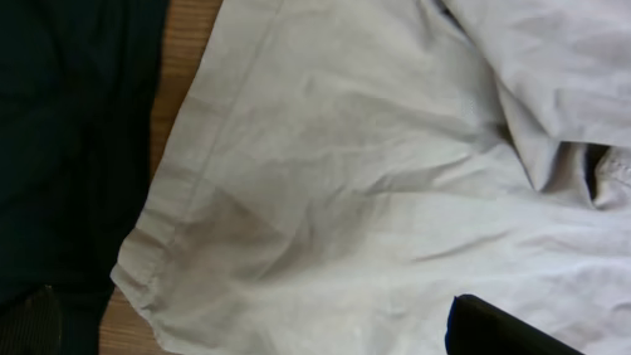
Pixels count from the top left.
Work out how far left or right the pale cloth at pixel (346, 208) is from the claw. (in inches) Leave out the unit. Count right as positive.
Answer: 2.2
how far till the fingertips are even with the pale cloth at pixel (346, 208)
(in inches) Leave out the unit.
Answer: 5.9
